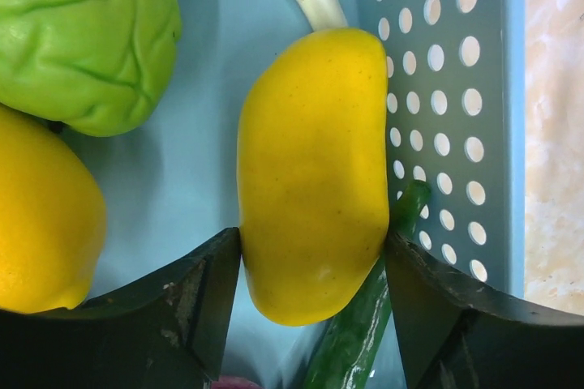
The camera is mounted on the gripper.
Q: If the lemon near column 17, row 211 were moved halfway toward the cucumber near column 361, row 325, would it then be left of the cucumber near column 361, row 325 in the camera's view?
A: Yes
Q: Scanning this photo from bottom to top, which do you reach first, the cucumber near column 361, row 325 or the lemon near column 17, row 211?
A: The cucumber
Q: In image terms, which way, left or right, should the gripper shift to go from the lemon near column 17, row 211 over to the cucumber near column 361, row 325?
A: Right
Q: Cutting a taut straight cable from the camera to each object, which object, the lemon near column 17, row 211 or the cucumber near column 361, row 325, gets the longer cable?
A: The cucumber
